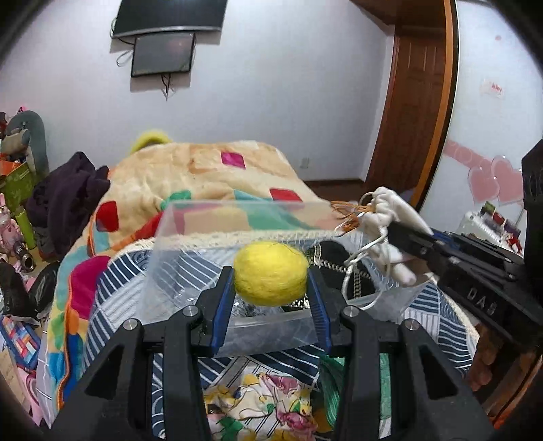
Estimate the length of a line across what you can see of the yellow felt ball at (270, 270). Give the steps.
True span ~ 3.4 cm
Edge pixels: (267, 306), (273, 241)
Span in pixels = sqrt((273 - 267)**2 + (306 - 241)**2) = 65 px
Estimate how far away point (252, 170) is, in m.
0.698
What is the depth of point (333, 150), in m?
1.939
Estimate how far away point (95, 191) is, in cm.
45.4
